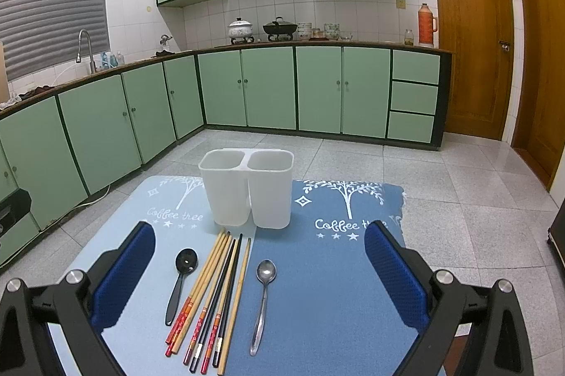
With the camera turning leftward, would whatever is at the centre of the current view leave the shot earlier or later than the black spoon at 187,259?
=> earlier
If the black spoon at 187,259 were shoved to the left across the picture, would it head toward the edge or the middle?
=> the edge
